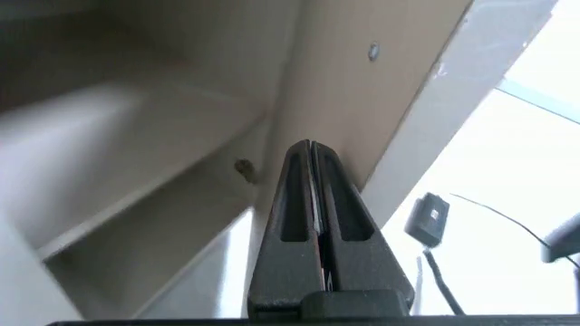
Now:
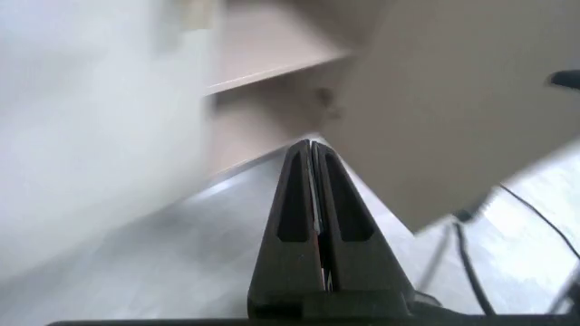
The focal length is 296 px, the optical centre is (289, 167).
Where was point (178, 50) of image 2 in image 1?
out of view
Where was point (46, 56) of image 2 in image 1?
out of view
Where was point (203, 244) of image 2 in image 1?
out of view
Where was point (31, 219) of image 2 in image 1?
out of view
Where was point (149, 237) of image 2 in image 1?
out of view
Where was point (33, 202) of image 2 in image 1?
out of view
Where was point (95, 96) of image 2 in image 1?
out of view
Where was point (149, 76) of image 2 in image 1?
out of view
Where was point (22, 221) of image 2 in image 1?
out of view
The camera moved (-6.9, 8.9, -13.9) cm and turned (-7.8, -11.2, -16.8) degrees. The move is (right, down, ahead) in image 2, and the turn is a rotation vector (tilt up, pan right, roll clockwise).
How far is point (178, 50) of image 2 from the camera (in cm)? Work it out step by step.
Match in image 1: out of view, so can't triangulate
Depth by eye ~ 32.9 cm
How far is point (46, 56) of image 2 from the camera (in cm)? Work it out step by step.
Match in image 1: out of view, so can't triangulate
Depth by eye ~ 24.7 cm
